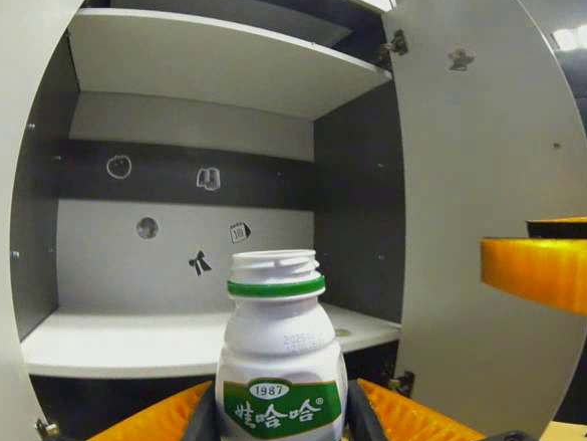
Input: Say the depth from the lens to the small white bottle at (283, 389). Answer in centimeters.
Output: Roughly 10.2 centimeters.
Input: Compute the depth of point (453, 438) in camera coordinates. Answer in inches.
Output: Roughly 3.0 inches.
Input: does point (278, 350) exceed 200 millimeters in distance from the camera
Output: No.
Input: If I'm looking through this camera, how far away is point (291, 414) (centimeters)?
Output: Roughly 10.0 centimeters.
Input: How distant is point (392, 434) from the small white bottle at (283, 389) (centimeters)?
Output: Roughly 4.5 centimeters.
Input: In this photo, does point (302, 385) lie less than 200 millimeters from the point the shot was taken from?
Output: Yes.
